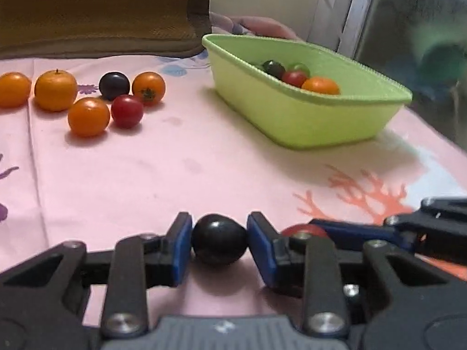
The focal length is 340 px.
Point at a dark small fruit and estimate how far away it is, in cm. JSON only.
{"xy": [114, 84], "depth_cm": 29.0}
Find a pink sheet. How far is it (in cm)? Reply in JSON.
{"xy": [217, 157], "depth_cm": 24.4}
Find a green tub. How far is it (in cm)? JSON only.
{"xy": [291, 116], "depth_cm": 25.2}
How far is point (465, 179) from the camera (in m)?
0.296
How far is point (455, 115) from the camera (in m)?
0.492
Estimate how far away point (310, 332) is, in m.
0.058
